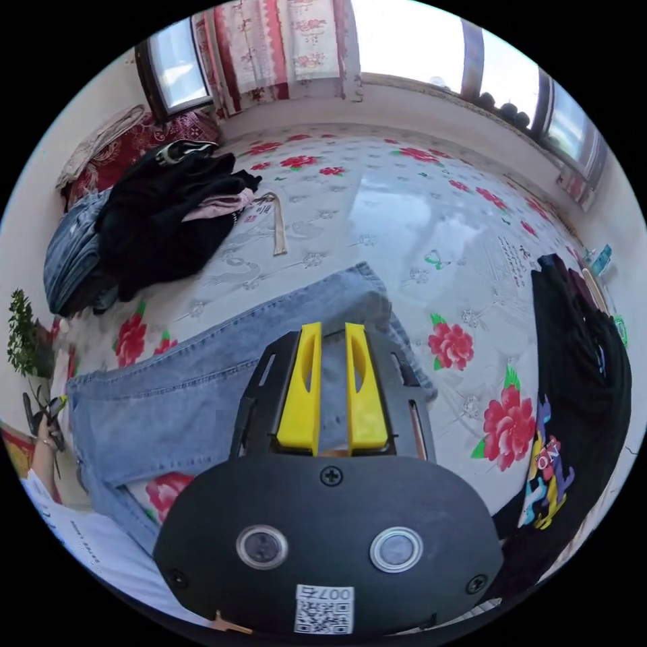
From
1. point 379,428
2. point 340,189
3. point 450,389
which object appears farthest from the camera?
point 340,189

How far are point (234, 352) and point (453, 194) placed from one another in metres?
0.722

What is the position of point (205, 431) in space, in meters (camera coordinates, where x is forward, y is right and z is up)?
(0.207, -0.163, -0.141)

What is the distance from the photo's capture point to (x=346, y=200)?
39.1 cm

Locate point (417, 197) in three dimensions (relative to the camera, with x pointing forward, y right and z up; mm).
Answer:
(399, 250, 355)

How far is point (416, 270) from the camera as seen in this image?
29.8 cm

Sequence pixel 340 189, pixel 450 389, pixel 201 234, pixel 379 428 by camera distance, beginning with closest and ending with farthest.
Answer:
pixel 379 428 < pixel 450 389 < pixel 201 234 < pixel 340 189

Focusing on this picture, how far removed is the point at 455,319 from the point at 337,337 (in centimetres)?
19.5

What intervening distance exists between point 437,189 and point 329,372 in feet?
2.051

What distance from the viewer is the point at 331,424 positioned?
208mm

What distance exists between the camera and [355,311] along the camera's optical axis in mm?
236

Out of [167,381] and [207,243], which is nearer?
[167,381]

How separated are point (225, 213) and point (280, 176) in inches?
11.75

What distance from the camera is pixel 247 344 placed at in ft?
0.830

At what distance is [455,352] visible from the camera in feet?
0.779

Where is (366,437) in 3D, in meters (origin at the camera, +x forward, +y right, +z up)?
(0.059, 0.015, -0.038)

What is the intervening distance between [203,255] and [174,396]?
0.874ft

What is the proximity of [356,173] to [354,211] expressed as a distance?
9.09 inches

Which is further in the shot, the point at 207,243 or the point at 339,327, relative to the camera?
the point at 207,243

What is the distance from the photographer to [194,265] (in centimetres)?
32.0

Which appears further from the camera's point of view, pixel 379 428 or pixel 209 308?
pixel 209 308

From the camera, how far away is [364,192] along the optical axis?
40.5cm

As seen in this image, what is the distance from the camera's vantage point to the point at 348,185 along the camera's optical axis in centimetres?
42.4
